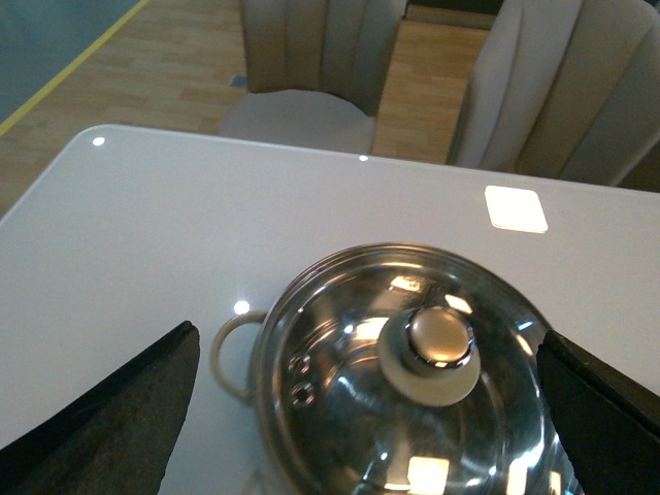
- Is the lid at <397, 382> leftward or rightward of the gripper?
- right
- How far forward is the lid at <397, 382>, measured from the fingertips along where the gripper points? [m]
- 0.112 m
